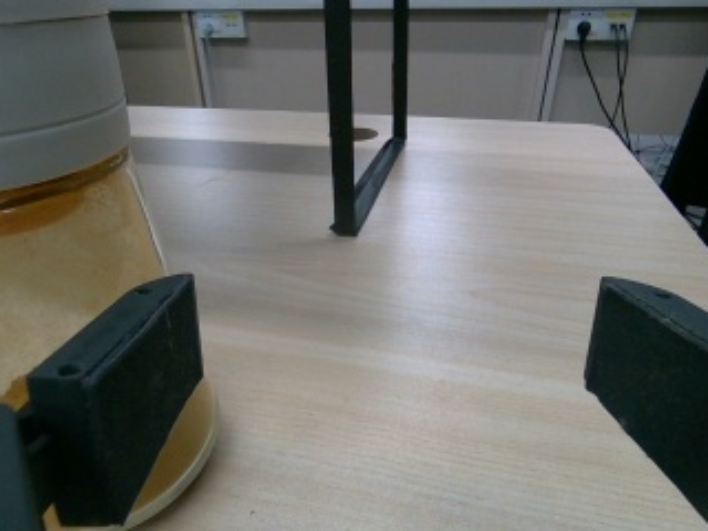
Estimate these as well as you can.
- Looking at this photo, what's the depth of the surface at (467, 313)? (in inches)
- about 10 in
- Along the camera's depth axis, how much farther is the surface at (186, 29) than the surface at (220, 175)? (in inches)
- about 45 in
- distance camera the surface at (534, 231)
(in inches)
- about 13 in
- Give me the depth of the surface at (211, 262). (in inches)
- about 12 in
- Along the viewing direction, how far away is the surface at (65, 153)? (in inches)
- about 4 in
